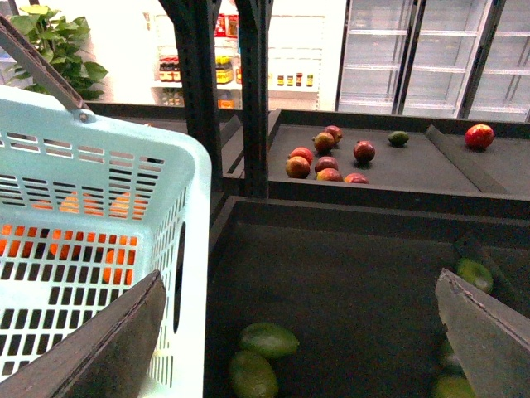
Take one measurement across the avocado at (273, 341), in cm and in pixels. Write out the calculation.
Actual size: about 9.2 cm
Edge pixels: (243, 330), (295, 350)
Apparent size = sqrt((295 - 243)^2 + (350 - 330)^2) = 56 px
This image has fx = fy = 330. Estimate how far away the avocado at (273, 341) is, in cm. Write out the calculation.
Depth = focal length * actual size / apparent size = 330 * 9.2 / 56 = 54.2 cm
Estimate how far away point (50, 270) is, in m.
0.397
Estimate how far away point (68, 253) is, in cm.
40.5
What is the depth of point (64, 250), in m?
0.422
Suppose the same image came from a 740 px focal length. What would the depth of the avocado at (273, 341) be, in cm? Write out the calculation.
Depth = focal length * actual size / apparent size = 740 * 9.2 / 56 = 121.6 cm
